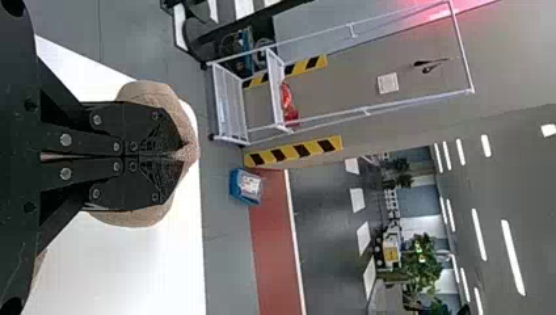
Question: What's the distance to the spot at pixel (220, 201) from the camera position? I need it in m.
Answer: 1.92 meters

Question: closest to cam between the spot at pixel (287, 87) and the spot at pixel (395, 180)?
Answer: the spot at pixel (287, 87)

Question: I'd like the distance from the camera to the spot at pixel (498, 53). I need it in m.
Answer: 1.64 meters

